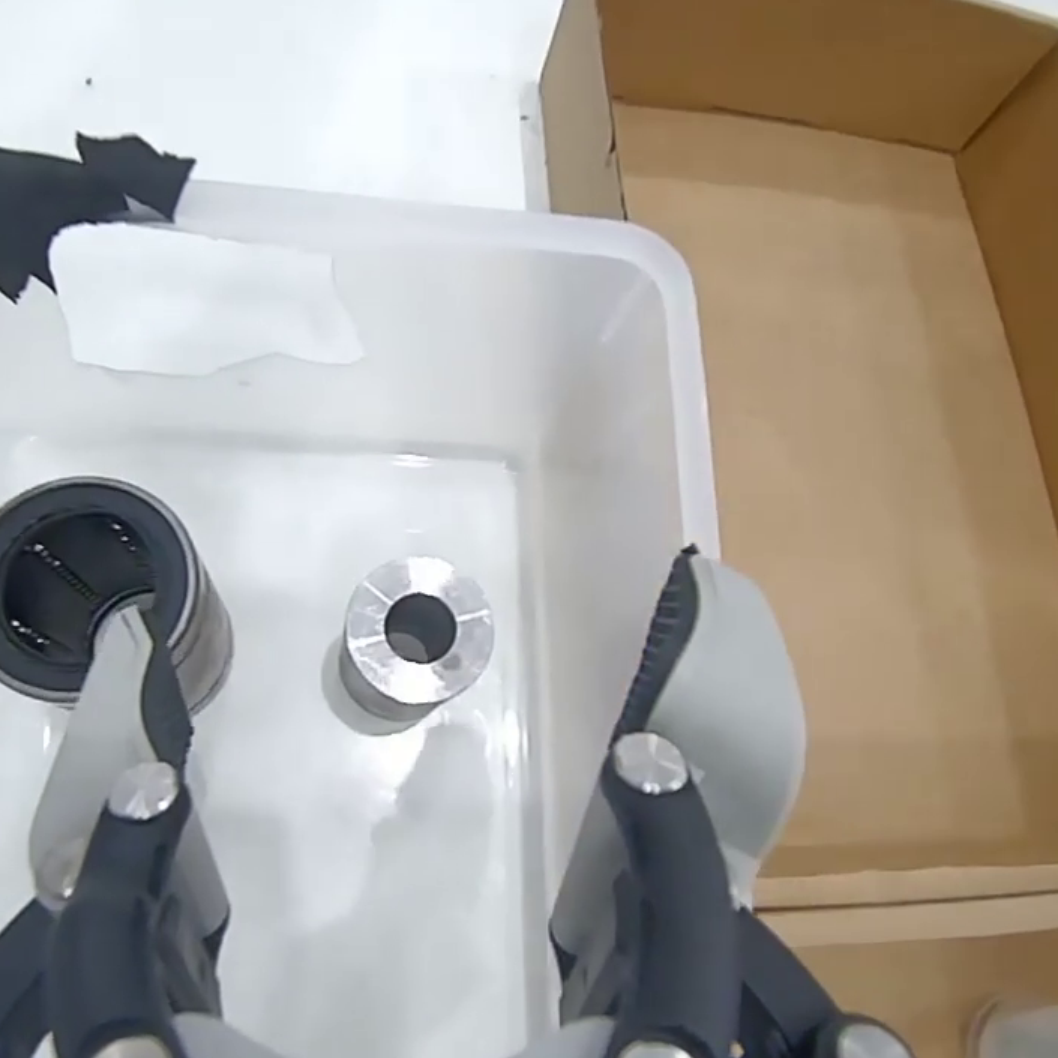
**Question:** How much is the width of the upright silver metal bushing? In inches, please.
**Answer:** 1.5 in

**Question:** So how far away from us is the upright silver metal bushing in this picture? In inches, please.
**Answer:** 7.1 in

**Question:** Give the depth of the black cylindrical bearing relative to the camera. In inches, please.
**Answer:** 6.5 in

